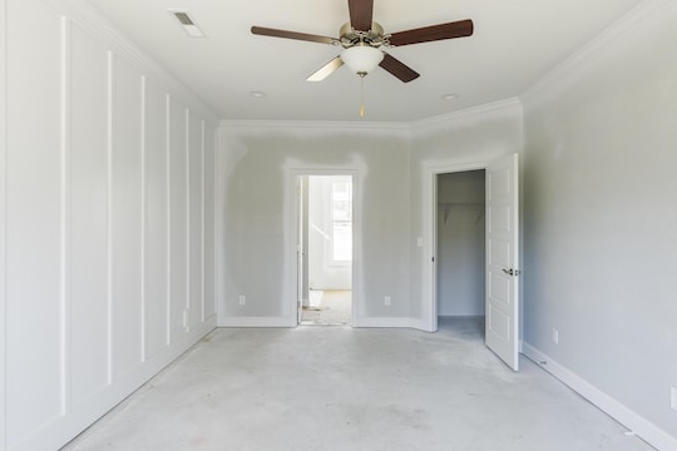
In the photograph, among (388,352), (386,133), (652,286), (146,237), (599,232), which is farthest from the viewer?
(386,133)

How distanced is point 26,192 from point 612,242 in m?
3.56

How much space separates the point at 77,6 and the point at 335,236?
5759 millimetres

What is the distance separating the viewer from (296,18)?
240 cm

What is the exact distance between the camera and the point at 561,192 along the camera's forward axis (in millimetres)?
3116

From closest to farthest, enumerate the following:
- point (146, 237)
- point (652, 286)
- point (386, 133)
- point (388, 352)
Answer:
point (652, 286), point (146, 237), point (388, 352), point (386, 133)

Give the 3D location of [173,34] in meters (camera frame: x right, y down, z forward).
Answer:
(-1.15, -1.34, 2.67)

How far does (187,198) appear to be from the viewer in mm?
3977

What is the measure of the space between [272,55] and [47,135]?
1.56m

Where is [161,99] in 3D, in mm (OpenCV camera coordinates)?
(-1558, -1115, 3379)

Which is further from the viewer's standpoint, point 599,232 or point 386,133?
point 386,133

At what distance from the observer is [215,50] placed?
9.46 ft

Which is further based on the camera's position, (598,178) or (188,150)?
(188,150)

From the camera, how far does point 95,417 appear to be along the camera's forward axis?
2.58m

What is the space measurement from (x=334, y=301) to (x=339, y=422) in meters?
3.98

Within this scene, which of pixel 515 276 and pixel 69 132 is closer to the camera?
pixel 69 132

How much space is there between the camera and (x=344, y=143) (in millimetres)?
4869

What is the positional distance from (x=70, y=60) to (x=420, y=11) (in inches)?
84.3

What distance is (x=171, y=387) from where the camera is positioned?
3143mm

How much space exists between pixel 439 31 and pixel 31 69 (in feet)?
7.06

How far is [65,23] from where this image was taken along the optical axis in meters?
2.26

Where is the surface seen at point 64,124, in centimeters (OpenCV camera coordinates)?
(-159, -59, 227)

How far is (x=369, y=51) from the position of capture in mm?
2113
